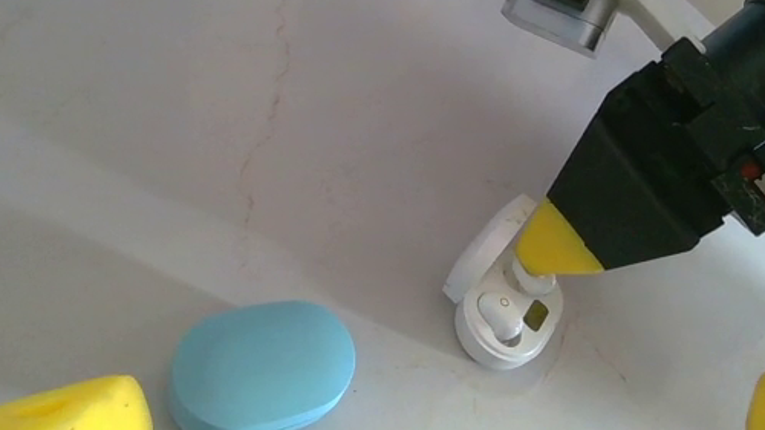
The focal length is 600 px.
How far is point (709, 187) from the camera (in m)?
0.213
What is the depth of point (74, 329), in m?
0.197
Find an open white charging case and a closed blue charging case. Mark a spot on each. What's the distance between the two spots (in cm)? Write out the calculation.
Open white charging case: pixel (482, 348), depth ~ 24.5 cm
Closed blue charging case: pixel (263, 371), depth ~ 18.9 cm
Offset across the image ~ 7.4 cm
Depth offset = 24.5 - 18.9 = 5.6 cm
Total distance = sqrt(offset across the image**2 + depth offset**2) = sqrt(7.4**2 + 5.6**2) = 9.3 cm
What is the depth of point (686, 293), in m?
0.341
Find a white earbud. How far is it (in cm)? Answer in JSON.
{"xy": [499, 311], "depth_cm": 25.0}
